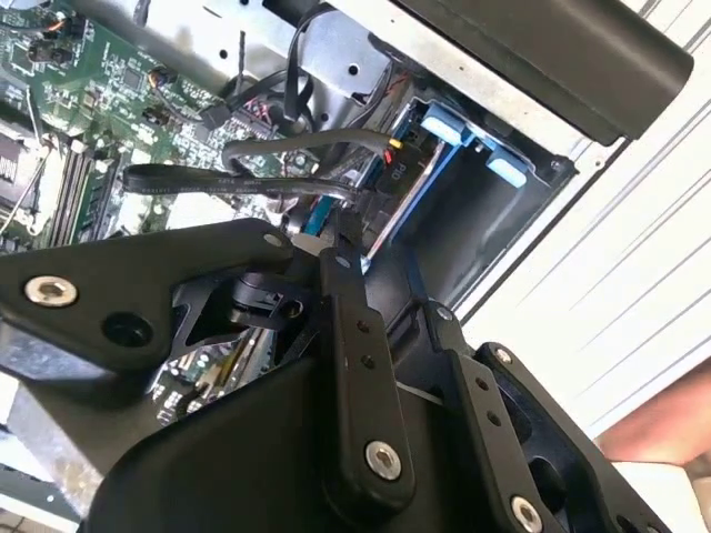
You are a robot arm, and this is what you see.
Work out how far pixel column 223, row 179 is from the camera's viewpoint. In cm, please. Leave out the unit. 14.9
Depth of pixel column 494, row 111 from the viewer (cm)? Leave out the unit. 15.6
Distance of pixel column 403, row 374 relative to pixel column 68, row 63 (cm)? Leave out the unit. 33.9
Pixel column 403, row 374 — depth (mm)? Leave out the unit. 112
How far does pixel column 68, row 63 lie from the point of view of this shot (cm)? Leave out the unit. 30.9
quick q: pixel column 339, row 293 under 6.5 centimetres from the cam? nope
